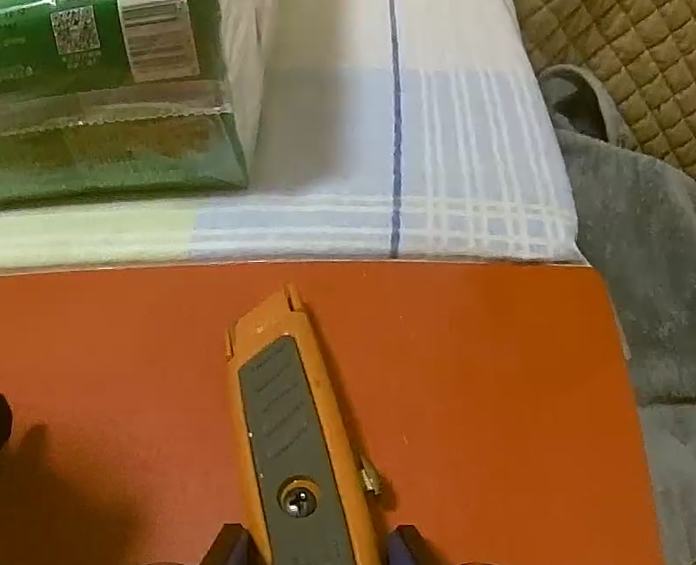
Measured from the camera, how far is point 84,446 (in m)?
0.188

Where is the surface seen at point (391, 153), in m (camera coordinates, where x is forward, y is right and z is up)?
(0.271, 0.018, 0.054)

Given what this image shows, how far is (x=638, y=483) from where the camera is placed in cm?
17.5

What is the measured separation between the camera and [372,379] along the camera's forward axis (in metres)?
0.202

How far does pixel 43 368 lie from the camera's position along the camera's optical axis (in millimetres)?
208

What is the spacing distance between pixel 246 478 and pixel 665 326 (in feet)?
1.418

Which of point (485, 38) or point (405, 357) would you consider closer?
point (405, 357)

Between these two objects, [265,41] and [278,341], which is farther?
[265,41]

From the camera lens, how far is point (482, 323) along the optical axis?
215mm

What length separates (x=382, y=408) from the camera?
0.195 m

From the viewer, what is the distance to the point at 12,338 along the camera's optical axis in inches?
8.57

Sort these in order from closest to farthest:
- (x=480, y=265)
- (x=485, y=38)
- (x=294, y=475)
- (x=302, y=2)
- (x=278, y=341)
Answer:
(x=294, y=475)
(x=278, y=341)
(x=480, y=265)
(x=485, y=38)
(x=302, y=2)

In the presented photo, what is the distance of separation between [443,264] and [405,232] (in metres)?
0.019

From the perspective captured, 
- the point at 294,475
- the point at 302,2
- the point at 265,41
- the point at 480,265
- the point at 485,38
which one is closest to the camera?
the point at 294,475

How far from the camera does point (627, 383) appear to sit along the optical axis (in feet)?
0.653

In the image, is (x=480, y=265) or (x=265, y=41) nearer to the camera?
(x=480, y=265)

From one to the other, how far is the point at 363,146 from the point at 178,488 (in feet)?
0.527

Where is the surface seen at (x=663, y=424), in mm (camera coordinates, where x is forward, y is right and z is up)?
(482, 260, -108)

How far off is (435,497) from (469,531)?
0.014 m

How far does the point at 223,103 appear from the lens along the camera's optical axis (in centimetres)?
22.0

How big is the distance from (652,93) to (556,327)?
0.479m

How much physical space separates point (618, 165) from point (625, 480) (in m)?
0.361

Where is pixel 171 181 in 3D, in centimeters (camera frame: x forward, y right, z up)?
(24.8, -6.9, 4.1)
